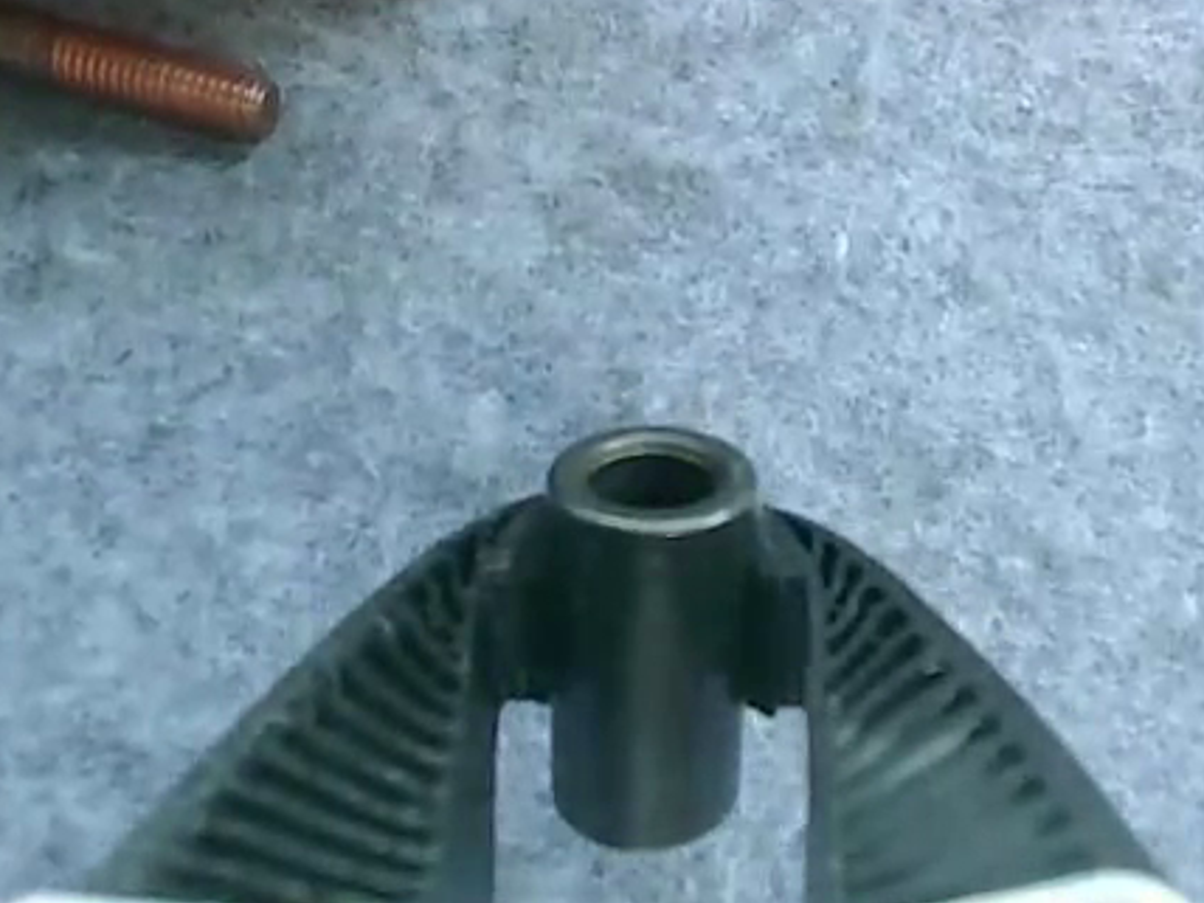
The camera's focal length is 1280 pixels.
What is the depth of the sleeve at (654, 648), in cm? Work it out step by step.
True size ≈ 3.7 cm
Edges: (654, 428), (654, 848)
Size in pixels = 848 - 428 = 420 px
Depth = focal length * true size / size in pixels = 1280 * 3.7 / 420 = 11.3 cm
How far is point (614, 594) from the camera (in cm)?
10.7
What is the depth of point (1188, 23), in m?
0.177
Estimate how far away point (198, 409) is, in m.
0.150
